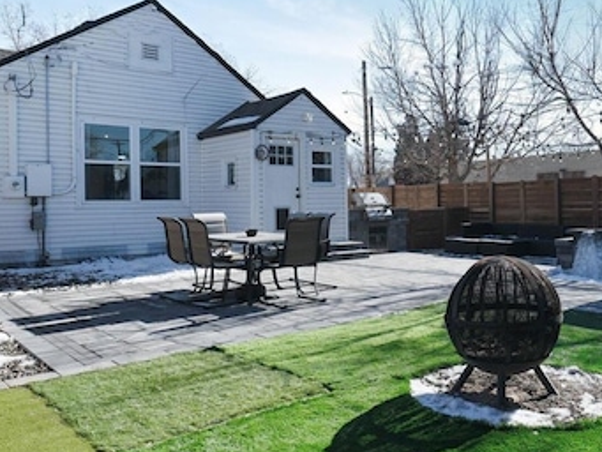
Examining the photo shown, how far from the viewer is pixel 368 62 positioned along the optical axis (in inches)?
911

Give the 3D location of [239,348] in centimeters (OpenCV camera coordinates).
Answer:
(-51, 106, 523)

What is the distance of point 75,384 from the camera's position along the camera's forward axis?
4502 millimetres

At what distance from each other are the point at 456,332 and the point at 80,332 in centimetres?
420

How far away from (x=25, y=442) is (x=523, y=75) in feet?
56.1

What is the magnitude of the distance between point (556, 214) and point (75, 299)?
443 inches

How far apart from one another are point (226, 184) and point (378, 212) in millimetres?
4247

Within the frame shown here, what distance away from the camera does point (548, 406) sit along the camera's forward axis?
11.1 feet

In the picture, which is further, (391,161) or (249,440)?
(391,161)

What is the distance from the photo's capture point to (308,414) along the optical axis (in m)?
3.56

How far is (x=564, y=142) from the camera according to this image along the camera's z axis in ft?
64.5

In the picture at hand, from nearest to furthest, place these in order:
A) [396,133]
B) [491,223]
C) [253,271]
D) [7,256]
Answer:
[253,271], [7,256], [491,223], [396,133]

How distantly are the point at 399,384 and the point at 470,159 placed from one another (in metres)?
18.4

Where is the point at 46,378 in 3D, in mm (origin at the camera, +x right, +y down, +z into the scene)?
(-1850, 1128, 4725)

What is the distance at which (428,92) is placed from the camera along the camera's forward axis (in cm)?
2144

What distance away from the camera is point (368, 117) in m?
24.9

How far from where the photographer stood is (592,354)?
4.49 meters

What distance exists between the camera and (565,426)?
3074 mm

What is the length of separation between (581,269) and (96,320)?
743 centimetres

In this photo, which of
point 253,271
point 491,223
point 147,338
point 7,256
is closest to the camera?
point 147,338

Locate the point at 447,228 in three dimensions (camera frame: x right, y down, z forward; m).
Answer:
(4.24, 0.08, 16.22)

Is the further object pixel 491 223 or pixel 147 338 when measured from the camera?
pixel 491 223
